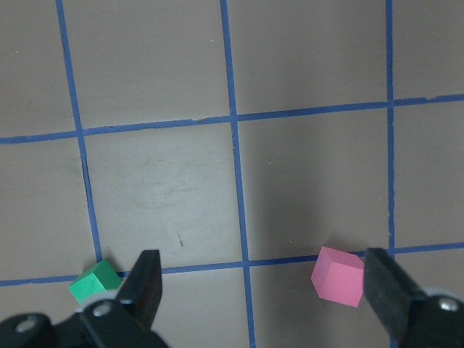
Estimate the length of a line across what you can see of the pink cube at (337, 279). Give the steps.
Physical size ≈ 7.5 cm
Edge pixels: (332, 300), (345, 252)
Size in pixels = √((345 - 332)² + (300 - 252)²) = 50 px
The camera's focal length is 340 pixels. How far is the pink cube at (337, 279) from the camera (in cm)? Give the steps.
Distance from the camera = focal length · physical size / size in pixels = 340 · 7.5 / 50 = 51.0 cm
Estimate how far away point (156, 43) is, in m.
0.497
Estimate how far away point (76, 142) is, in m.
0.523
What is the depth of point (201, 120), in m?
0.517
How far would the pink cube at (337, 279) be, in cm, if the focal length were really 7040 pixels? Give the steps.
Distance from the camera = focal length · physical size / size in pixels = 7040 · 7.5 / 50 = 1056.0 cm
